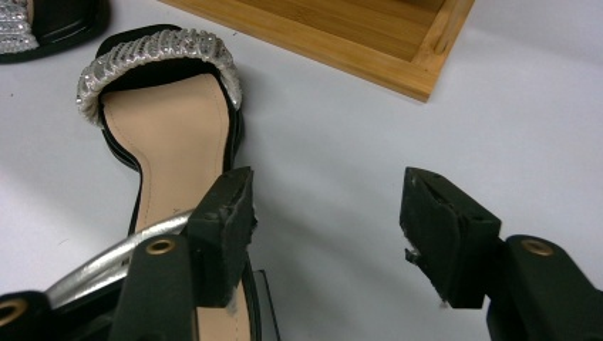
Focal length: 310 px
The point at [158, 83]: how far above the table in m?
0.016

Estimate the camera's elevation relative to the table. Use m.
0.173

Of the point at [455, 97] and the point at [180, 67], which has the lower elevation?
point at [455, 97]

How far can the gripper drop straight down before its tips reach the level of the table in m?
0.068

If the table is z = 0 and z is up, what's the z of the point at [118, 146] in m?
0.016

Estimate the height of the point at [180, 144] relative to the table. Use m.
0.021

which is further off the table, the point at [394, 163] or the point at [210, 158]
point at [210, 158]

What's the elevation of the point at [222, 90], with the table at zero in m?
0.017

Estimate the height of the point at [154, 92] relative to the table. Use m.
0.015

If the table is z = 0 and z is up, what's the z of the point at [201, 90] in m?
0.016

